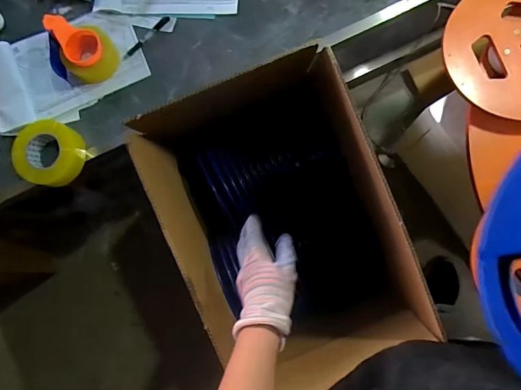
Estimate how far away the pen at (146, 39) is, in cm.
86.0
